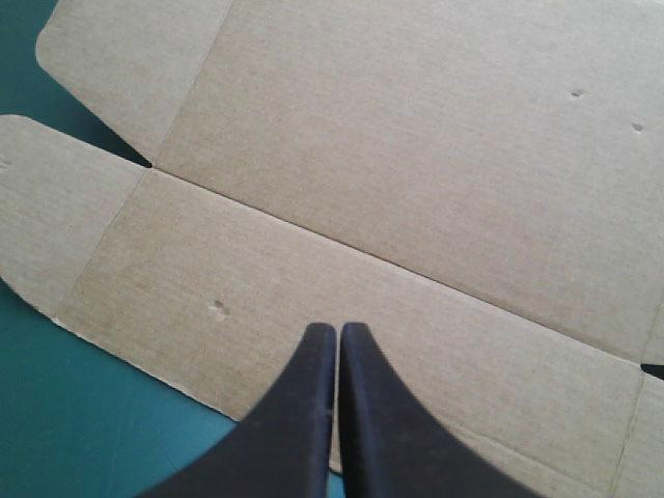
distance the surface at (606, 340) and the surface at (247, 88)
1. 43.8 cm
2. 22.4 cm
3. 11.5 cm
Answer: 2.
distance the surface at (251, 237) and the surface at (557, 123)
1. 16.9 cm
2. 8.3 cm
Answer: 1.
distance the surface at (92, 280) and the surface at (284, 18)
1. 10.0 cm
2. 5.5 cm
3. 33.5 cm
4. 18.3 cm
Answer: 4.
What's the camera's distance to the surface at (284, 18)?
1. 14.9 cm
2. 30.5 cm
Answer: 2.
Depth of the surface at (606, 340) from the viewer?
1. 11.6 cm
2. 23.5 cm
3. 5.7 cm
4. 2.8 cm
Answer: 2.
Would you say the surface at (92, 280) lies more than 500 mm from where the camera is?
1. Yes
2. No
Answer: 2.
